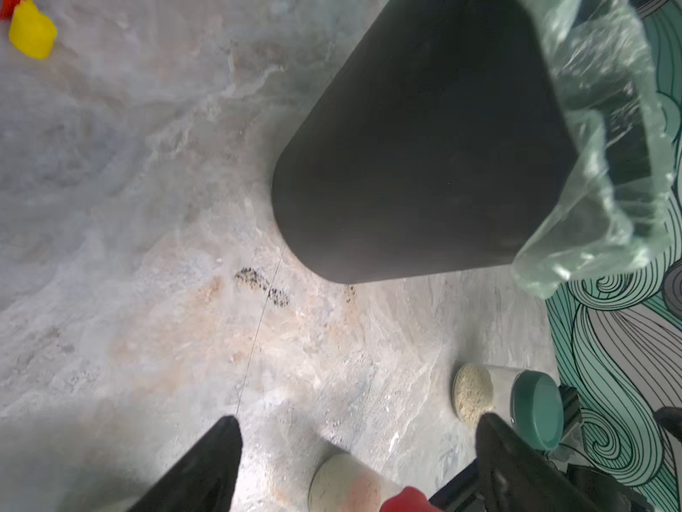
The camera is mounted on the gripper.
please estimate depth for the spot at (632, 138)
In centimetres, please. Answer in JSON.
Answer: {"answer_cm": 19.7}
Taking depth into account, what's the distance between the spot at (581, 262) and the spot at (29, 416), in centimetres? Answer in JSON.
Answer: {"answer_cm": 32.8}
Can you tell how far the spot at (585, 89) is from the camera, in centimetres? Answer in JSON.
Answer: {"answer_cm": 20.9}
